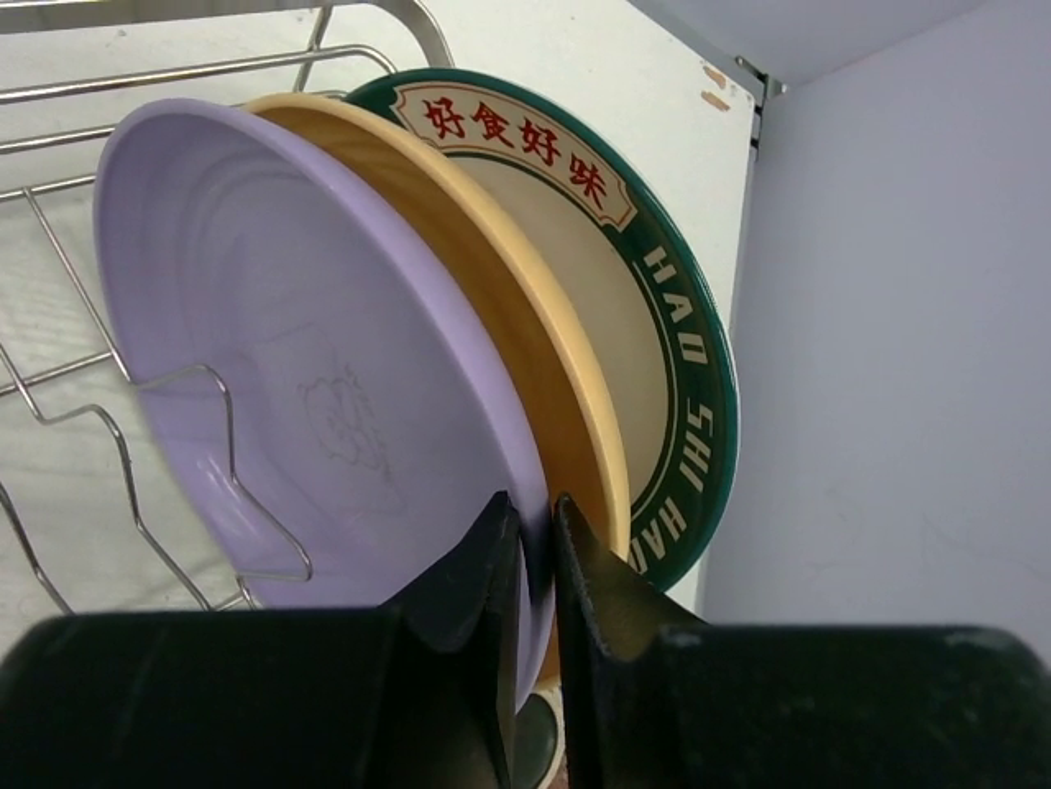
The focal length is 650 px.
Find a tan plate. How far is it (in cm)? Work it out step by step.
Location: (527, 313)
Edge pixels: (329, 99), (627, 480)
Apparent span = √((627 - 329)² + (480 - 99)²) = 484 px
True span ≈ 11.2 cm
Distance = focal length × true span / apparent span = 650 × 11.2 / 484 = 15.0 cm
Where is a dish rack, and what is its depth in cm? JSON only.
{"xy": [30, 193], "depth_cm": 24.0}
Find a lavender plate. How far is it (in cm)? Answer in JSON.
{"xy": [257, 263], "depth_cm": 18.2}
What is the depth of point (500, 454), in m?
0.127
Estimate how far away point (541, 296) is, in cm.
13.4
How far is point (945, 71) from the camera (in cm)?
44.0
